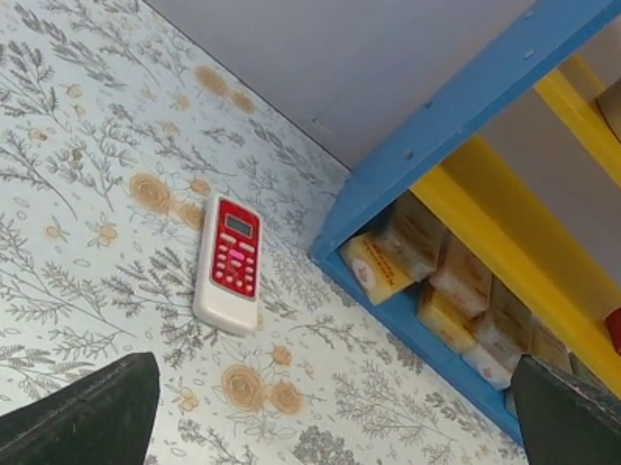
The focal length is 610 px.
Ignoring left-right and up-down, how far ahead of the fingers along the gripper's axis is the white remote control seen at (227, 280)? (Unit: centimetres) 25 centimetres
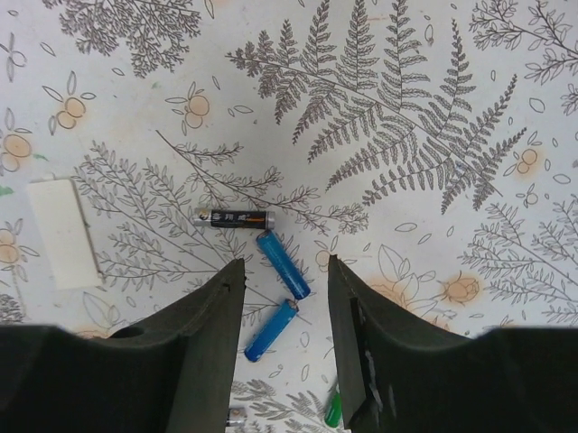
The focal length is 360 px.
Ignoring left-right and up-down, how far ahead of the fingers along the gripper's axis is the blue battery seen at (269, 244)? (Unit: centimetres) 3 centimetres
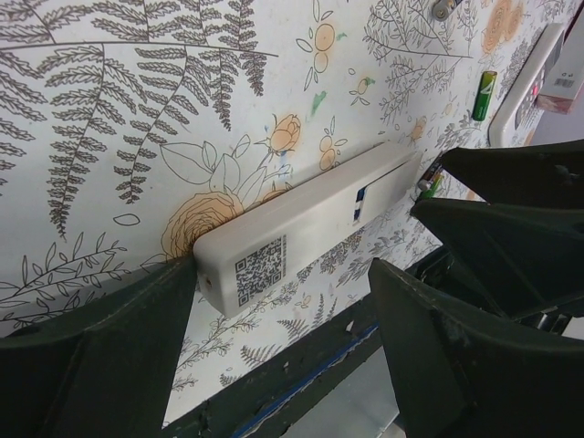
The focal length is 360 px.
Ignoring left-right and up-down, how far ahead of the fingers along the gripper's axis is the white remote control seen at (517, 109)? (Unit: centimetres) 25 centimetres
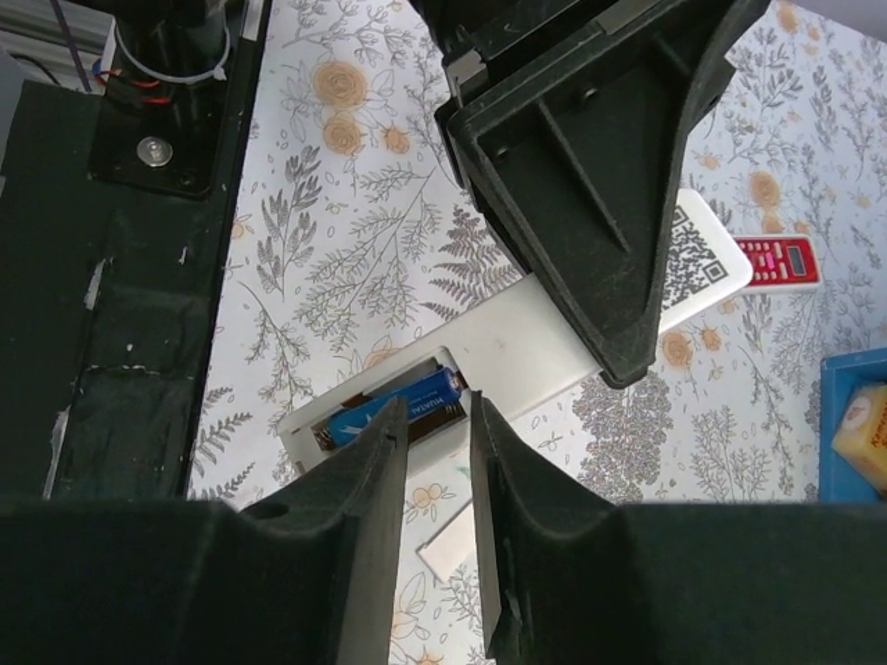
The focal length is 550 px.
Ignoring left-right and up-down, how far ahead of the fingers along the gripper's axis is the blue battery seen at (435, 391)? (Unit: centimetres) 1 centimetre
